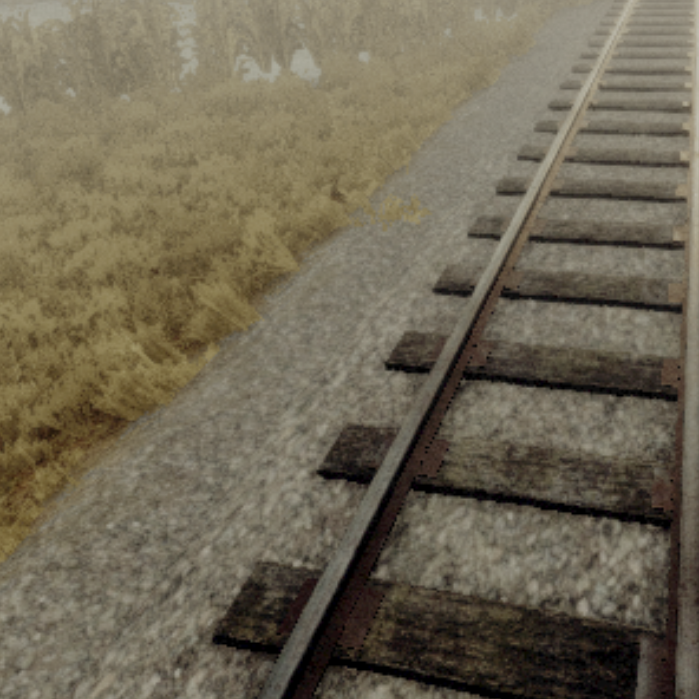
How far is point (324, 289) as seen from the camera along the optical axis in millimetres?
6675

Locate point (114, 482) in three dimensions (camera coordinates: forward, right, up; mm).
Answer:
(5036, -1329, -743)

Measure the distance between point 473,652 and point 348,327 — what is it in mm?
3143

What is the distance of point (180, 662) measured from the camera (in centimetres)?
370

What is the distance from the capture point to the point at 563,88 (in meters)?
10.5

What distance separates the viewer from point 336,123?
37.7 ft

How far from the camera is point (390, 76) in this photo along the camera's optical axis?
1275cm

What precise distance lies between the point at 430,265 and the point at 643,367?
227 cm

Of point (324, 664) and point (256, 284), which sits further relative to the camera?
point (256, 284)

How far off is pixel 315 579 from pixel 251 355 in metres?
2.48

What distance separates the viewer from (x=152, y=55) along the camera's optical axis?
48.7ft

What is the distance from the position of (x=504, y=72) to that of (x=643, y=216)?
734 centimetres

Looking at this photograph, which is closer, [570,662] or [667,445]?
[570,662]

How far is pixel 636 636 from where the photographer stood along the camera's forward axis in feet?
10.6

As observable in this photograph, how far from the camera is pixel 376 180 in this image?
849cm

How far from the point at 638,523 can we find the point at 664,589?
1.30ft

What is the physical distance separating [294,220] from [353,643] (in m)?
5.40

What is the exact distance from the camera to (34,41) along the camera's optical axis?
13775 millimetres

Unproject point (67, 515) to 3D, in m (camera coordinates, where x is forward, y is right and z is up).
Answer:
(4.94, -1.55, -0.90)

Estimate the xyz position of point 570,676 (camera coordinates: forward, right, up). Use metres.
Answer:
(3.17, 0.92, -1.31)

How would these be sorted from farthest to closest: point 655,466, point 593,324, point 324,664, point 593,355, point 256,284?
point 256,284 > point 593,324 > point 593,355 > point 655,466 > point 324,664

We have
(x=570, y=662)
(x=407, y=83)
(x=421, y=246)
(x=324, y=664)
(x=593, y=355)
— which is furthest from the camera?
(x=407, y=83)
